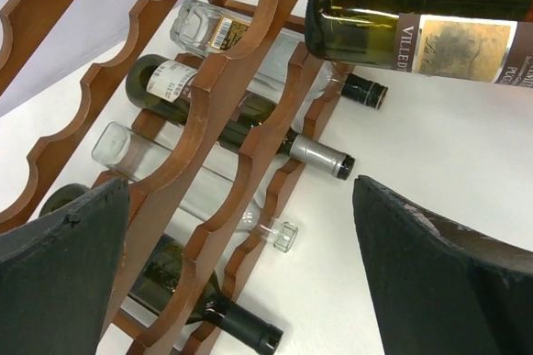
To shift a digital zoom from framing the wine bottle at x=159, y=79 to framing the black cap at x=363, y=91, which horizontal direction must the view pan in the image, right or left?
right

Between the wine bottle at x=159, y=79 and the black cap at x=363, y=91, which has the smaller pixel column number, counting from the image's left edge: the black cap at x=363, y=91 or the wine bottle at x=159, y=79?
the wine bottle

